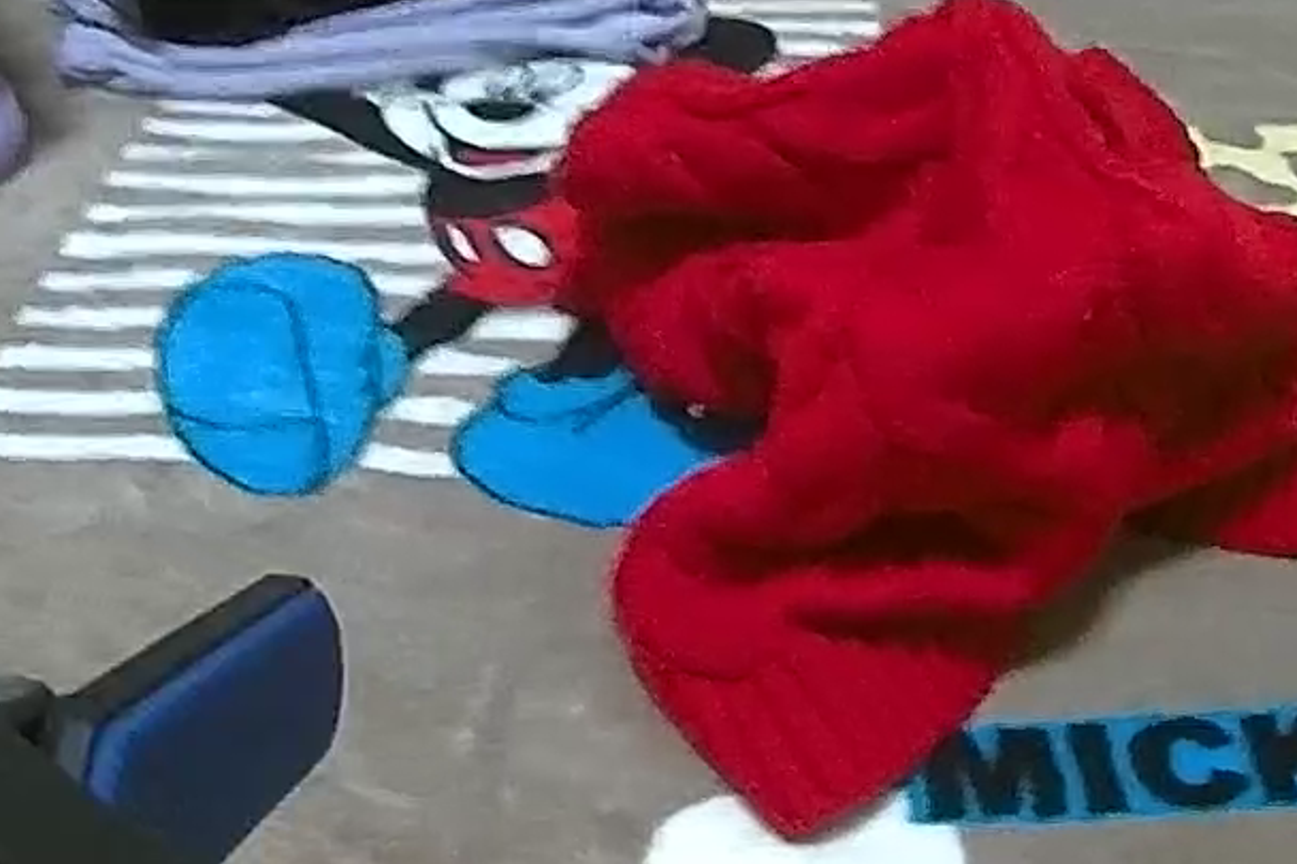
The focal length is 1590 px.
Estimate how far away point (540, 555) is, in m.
0.403
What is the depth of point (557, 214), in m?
0.545
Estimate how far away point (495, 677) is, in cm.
36.6
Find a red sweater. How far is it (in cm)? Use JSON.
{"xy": [954, 329], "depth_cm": 33.1}
